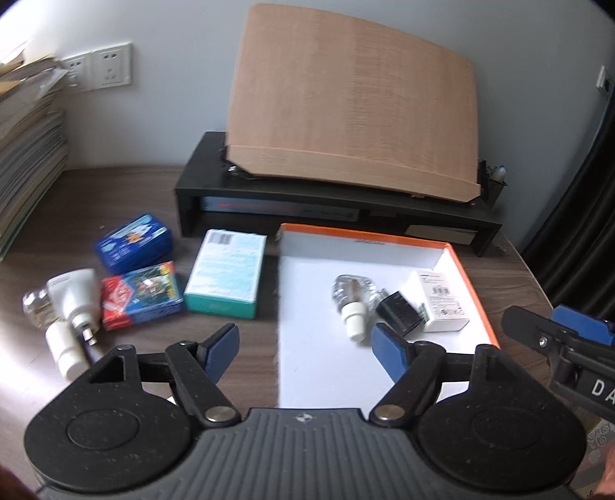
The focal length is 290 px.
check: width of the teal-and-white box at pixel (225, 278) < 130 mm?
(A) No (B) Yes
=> (B)
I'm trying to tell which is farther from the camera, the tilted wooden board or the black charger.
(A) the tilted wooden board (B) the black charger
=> (A)
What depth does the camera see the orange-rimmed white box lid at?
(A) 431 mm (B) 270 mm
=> (B)
